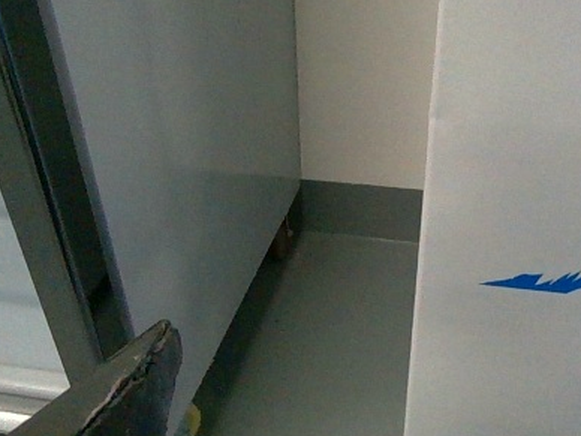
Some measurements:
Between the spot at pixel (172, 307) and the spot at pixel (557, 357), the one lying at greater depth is the spot at pixel (172, 307).
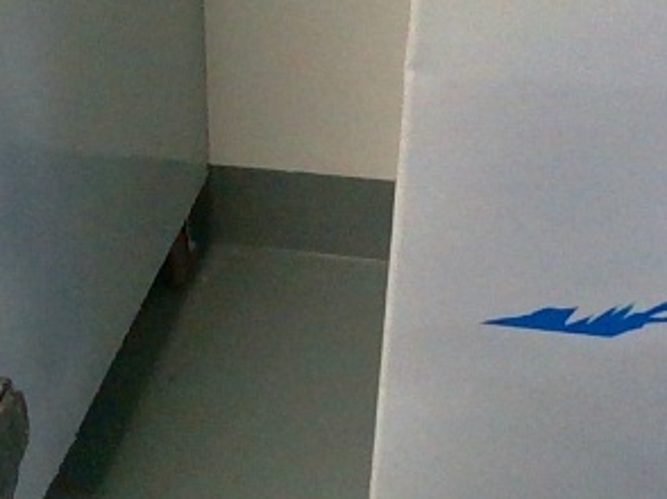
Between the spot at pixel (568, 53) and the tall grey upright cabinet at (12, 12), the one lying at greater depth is the tall grey upright cabinet at (12, 12).
